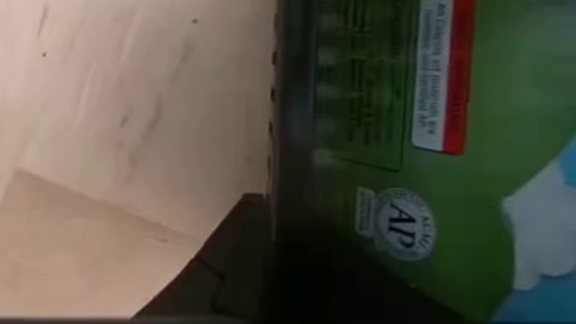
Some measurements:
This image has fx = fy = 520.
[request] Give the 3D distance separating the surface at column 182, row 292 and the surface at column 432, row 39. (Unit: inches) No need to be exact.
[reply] 2 in.
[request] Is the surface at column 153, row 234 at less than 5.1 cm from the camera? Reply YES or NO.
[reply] NO.
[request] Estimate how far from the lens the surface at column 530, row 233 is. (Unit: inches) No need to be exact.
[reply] 3 in.
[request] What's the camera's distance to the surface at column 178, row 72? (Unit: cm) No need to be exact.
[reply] 11 cm.
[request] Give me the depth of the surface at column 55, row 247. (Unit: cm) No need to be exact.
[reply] 11 cm.
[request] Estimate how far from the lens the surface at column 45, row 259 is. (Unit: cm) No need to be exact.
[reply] 11 cm.
